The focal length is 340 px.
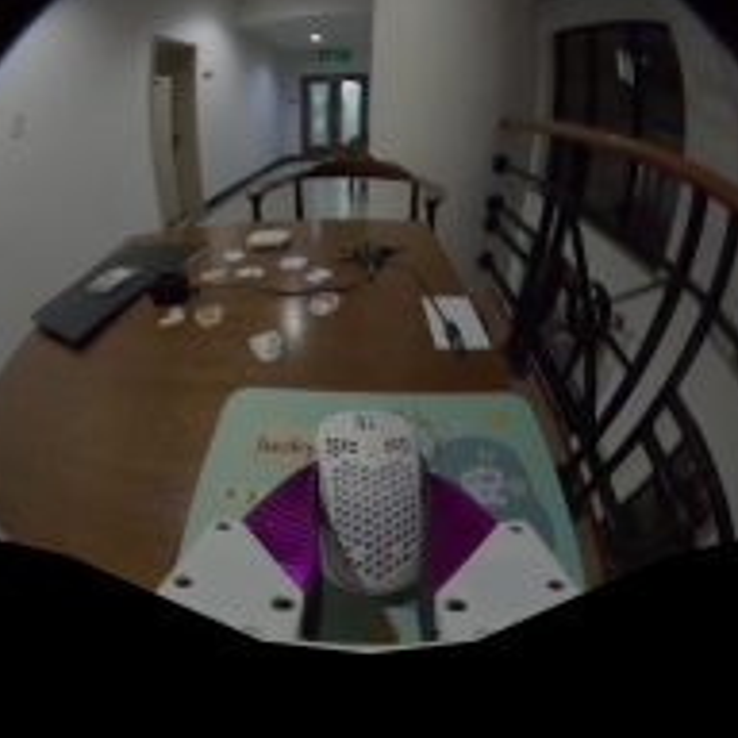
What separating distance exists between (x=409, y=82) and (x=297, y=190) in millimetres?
726

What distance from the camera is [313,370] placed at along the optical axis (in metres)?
0.309

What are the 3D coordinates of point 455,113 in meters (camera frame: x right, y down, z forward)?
(0.366, -1.063, 1.071)

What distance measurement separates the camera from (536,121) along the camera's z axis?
0.760m

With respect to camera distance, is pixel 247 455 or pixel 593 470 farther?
pixel 593 470

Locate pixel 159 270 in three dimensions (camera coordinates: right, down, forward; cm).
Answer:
(-34.3, -15.5, 45.5)

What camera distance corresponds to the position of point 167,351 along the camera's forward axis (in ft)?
1.049

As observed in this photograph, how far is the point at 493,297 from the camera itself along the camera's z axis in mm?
1675

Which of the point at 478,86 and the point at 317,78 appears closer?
the point at 478,86

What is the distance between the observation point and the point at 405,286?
0.438 metres

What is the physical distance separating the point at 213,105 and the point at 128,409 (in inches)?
172.11

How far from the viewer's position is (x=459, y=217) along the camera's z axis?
1396mm

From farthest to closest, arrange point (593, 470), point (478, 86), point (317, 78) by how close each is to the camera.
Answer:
point (317, 78)
point (478, 86)
point (593, 470)

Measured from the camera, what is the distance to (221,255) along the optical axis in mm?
507

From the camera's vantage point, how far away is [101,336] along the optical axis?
33.6 cm

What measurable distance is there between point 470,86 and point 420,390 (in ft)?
4.608

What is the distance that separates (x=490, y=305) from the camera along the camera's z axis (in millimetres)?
1619

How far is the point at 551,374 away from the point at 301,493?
116.7 centimetres

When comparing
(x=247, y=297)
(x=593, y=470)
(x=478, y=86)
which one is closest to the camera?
(x=247, y=297)

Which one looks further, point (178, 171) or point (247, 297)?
point (178, 171)

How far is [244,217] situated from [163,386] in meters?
3.566

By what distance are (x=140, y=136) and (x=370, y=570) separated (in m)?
3.179

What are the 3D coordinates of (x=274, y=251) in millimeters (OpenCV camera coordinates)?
(-156, -192, 516)
